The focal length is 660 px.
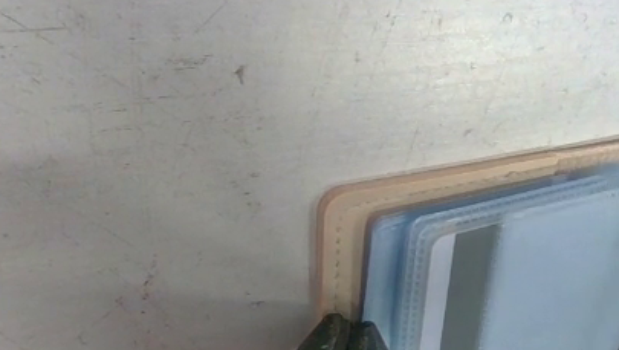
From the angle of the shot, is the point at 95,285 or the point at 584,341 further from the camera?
the point at 584,341

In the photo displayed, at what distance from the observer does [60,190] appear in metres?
0.113

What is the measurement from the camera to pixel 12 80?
0.104 metres

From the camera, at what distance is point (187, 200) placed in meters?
0.123

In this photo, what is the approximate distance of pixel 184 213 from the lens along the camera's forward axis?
124mm

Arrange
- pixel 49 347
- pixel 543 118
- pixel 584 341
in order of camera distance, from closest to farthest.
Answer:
pixel 49 347 < pixel 543 118 < pixel 584 341

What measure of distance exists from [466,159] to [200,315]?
0.214ft

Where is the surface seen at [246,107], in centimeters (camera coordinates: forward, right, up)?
(11.9, -1.1, 1.1)

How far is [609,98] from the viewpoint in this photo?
0.497 feet

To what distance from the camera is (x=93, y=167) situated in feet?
0.373

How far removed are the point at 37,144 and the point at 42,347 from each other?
0.041 meters

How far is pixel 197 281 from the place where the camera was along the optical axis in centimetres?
13.1

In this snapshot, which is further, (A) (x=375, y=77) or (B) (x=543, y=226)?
(B) (x=543, y=226)

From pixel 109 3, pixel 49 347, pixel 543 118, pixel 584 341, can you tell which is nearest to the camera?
pixel 109 3

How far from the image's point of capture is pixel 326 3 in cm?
11.6

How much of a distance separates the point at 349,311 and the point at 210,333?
0.031 meters

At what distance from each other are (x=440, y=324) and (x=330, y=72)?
67 millimetres

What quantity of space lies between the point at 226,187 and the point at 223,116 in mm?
14

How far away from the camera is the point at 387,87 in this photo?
0.420 feet

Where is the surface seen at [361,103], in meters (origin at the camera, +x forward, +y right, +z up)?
(0.127, 0.010, 0.013)

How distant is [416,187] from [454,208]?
0.011 m

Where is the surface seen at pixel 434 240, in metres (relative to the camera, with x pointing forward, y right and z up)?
(0.142, 0.027, -0.014)

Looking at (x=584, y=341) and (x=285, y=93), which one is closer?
(x=285, y=93)
